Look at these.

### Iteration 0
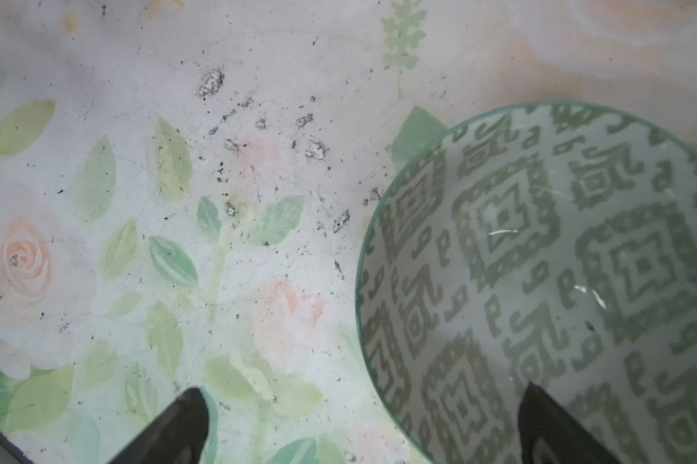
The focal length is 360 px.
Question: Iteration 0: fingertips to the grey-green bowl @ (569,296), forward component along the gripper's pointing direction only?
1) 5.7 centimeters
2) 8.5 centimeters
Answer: 1


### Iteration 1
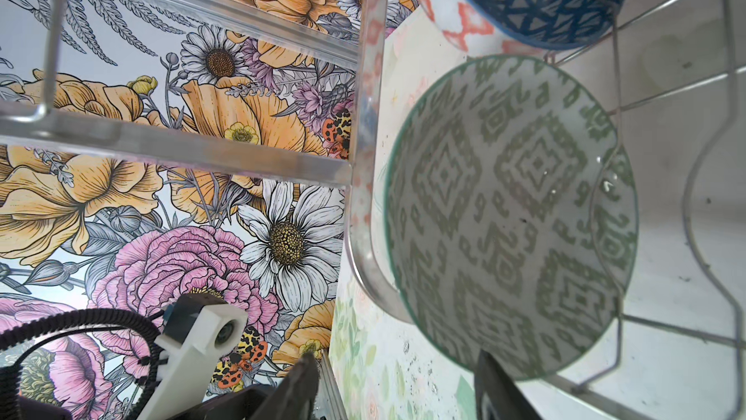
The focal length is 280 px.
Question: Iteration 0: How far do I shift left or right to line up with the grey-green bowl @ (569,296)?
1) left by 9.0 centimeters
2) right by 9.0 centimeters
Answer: 2


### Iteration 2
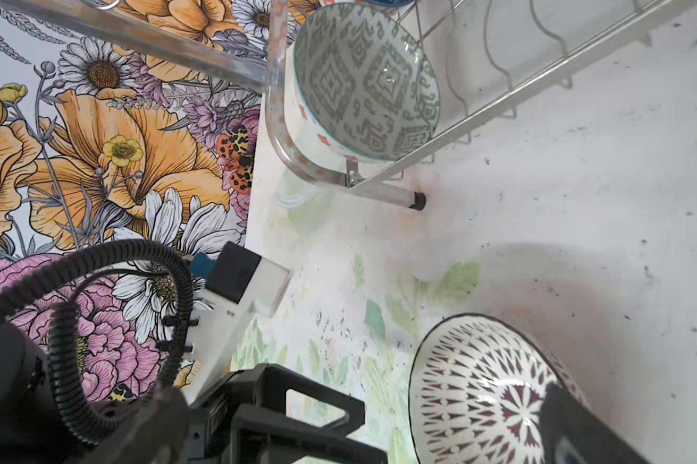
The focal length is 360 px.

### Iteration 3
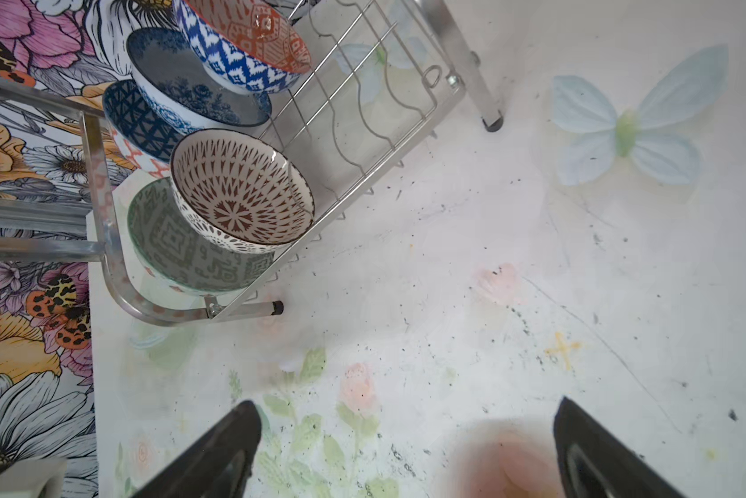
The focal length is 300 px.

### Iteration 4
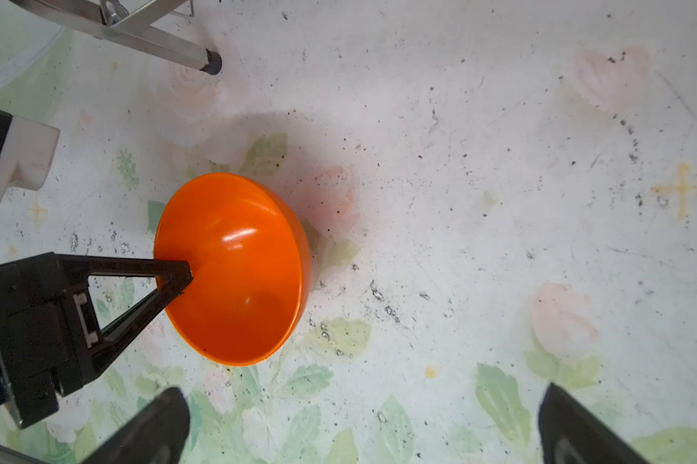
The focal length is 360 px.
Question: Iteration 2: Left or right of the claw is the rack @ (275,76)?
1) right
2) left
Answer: 2

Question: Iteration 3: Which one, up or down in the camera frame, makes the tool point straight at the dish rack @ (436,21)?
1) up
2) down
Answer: 1

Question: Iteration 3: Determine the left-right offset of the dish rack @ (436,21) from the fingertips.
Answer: Right by 1.8 centimeters

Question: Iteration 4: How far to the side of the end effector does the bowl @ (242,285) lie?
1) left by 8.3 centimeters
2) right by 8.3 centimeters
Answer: 1

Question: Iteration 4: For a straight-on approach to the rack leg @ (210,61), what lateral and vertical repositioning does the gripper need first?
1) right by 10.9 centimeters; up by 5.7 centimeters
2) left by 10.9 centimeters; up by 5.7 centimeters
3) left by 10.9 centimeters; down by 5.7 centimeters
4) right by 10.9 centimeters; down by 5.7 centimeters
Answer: 2

